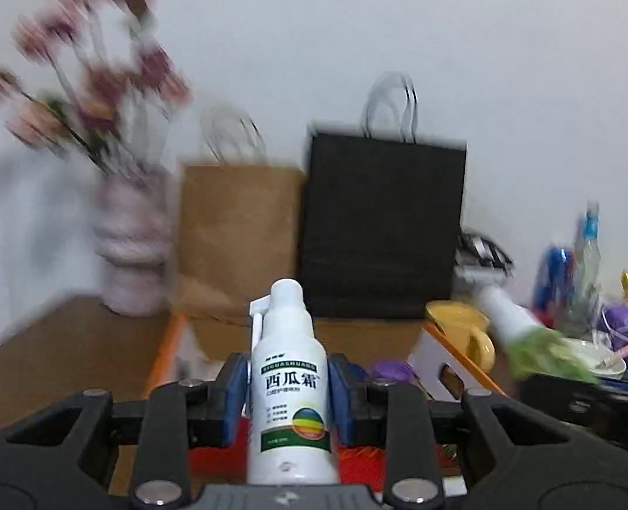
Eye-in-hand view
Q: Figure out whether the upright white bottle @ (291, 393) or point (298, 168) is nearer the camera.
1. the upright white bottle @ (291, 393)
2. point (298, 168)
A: 1.
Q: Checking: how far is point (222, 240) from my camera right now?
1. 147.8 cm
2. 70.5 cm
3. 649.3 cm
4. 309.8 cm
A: 2.
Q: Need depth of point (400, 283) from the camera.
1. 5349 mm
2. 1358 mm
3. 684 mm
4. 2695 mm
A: 3.
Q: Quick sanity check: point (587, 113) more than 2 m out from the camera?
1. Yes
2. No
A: 2.
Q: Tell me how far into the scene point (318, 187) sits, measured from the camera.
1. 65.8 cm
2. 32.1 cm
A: 1.
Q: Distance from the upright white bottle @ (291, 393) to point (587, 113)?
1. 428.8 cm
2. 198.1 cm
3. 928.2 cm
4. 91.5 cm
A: 4.
